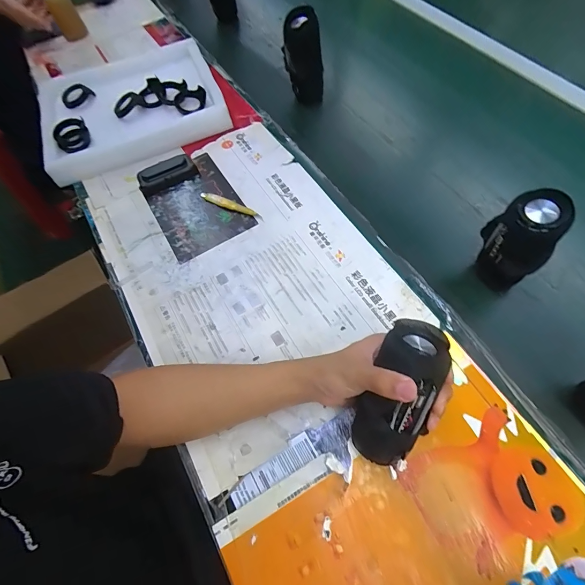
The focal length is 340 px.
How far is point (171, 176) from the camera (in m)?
0.612
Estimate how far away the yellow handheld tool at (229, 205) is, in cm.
58.4
